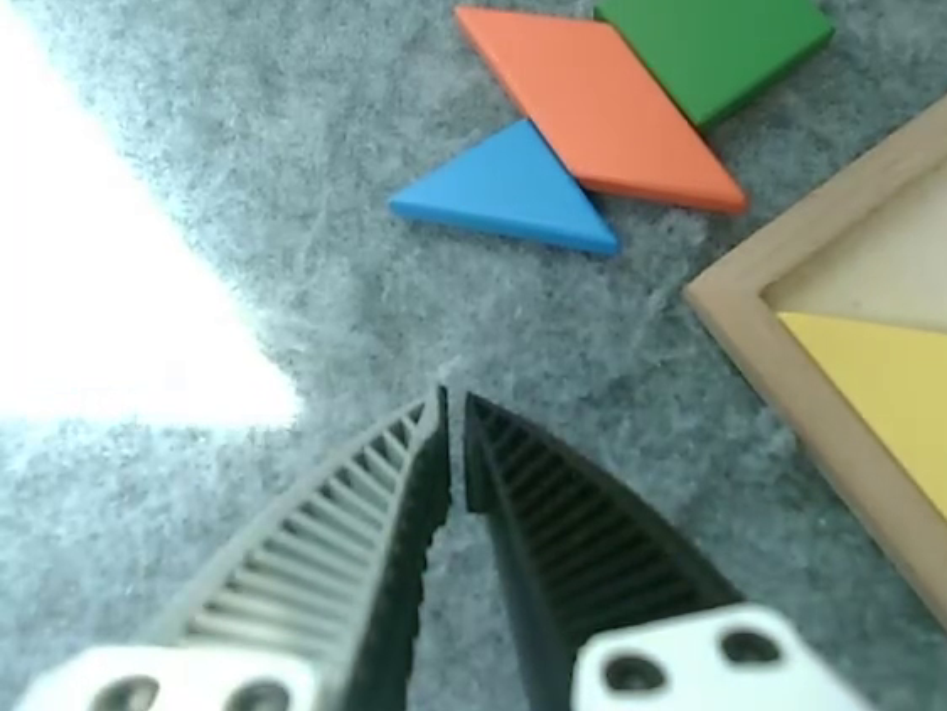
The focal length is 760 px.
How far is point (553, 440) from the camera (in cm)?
11.2
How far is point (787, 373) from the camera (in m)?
0.134
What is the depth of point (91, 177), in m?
0.151
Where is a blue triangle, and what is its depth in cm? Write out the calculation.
Pixel: (506, 192)
Edges: (502, 235), (523, 120)
Apparent size = sqrt((523 - 502)^2 + (235 - 120)^2) = 117 px
Physical size ≈ 2.2 cm
Depth = focal length * physical size / apparent size = 760 * 2.2 / 117 = 14.3 cm
